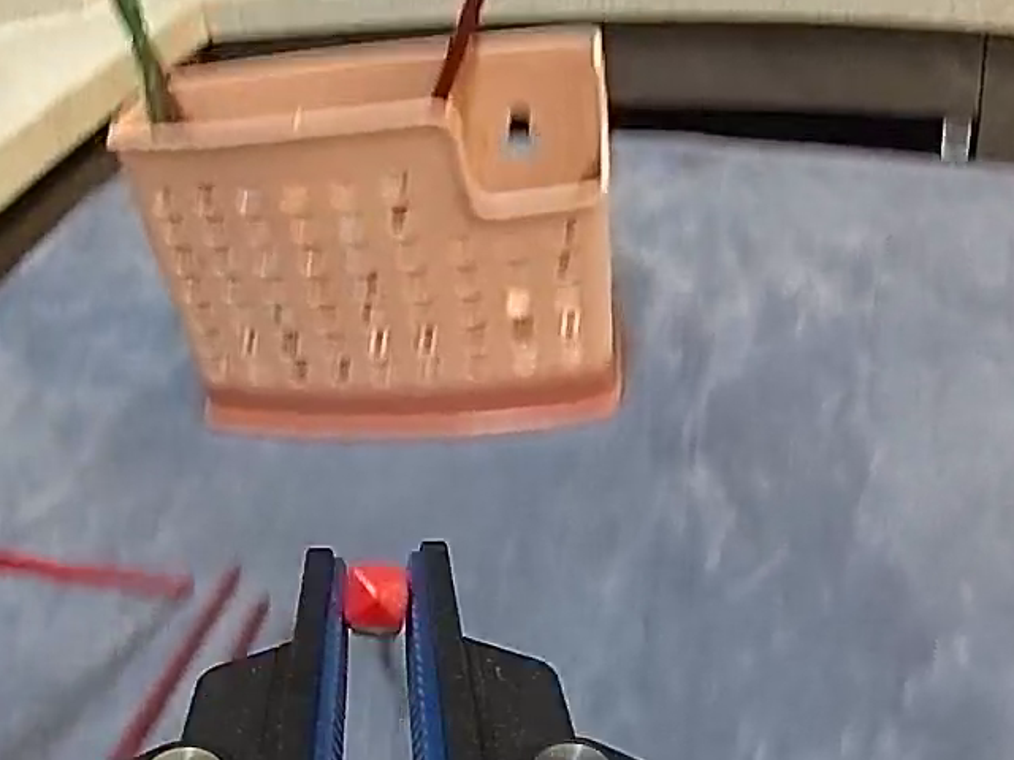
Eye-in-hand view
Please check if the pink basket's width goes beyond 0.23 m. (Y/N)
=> N
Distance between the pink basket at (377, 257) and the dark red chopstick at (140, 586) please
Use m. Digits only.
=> 0.160
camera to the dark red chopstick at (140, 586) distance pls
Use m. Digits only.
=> 0.373
